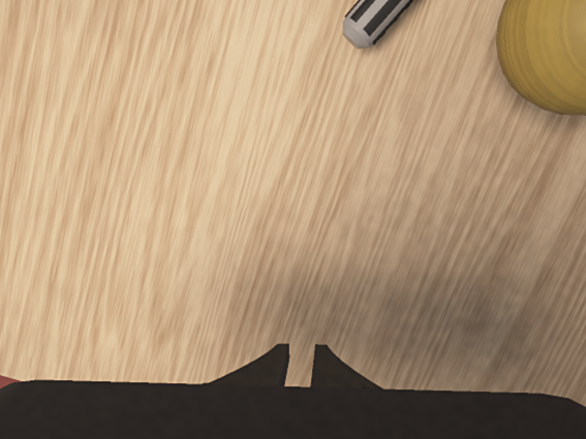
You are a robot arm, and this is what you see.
- Quick one: depth of pixel (206, 127)? Use m. Just the number.
= 0.180
- Camera-to-pixel (135, 191) range? Use m. Just the number.
= 0.189
- am i right that pixel (153, 32) is further from camera than pixel (430, 386)
Write 1 for yes and 0 for no.
= 0
- When you look at this photo, can you tell me which of the two, pixel (136, 352) or pixel (43, 8), is positioned farther away from the camera that took it?
= pixel (136, 352)
- Checking: how far is pixel (282, 338) from my camera right now? Use m. Just the number.
= 0.204
